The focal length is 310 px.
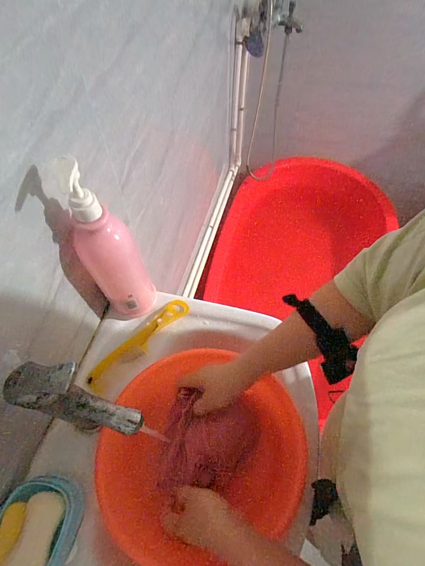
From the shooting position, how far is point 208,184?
4.729 feet

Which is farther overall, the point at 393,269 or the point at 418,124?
the point at 418,124

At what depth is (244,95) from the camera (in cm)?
136.8

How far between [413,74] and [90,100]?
54.11 inches

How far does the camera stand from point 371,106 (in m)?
1.42

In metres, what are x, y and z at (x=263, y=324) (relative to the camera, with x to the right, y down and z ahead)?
(0.093, 0.079, 0.540)

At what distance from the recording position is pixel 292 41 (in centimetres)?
121.5

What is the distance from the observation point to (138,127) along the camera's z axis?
1.809 ft

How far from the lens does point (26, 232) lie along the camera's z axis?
0.36 m

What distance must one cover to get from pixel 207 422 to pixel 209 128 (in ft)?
4.00

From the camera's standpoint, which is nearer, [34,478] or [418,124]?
[34,478]

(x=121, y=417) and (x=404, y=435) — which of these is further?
(x=121, y=417)

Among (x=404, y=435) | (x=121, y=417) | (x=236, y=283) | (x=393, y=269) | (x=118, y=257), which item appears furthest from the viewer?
(x=236, y=283)

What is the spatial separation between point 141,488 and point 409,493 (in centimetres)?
33.2

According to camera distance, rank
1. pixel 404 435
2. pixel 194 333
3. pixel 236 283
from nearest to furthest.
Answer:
1. pixel 404 435
2. pixel 194 333
3. pixel 236 283

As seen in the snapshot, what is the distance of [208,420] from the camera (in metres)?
0.43

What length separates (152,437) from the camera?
41.6 cm

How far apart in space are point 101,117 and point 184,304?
0.955ft

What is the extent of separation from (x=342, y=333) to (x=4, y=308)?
0.40 metres

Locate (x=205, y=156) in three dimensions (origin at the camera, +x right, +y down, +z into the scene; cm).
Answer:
(-2.1, -51.3, 138.6)

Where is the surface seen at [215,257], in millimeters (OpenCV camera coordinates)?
(17, -95, 1377)

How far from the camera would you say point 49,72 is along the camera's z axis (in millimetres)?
359

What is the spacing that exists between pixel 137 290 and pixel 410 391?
0.40 m
